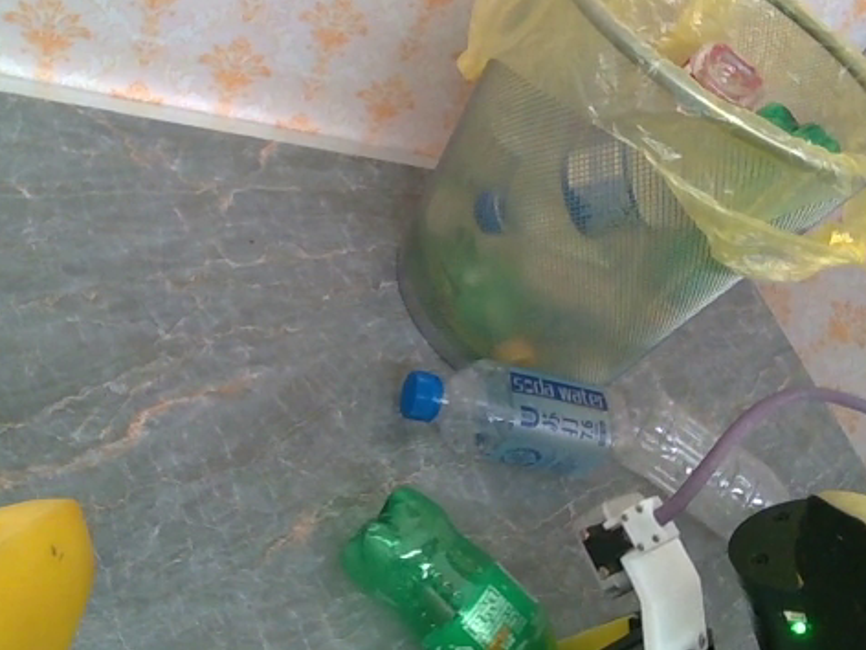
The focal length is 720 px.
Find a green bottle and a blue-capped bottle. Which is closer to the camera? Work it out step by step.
Green bottle: pixel (481, 627), depth: about 37.2 cm
Blue-capped bottle: pixel (509, 415), depth: about 46.9 cm
Depths: 37.2 < 46.9
Closer: green bottle
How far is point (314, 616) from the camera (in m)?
0.392
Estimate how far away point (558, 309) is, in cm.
47.6
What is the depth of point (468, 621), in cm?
37.2
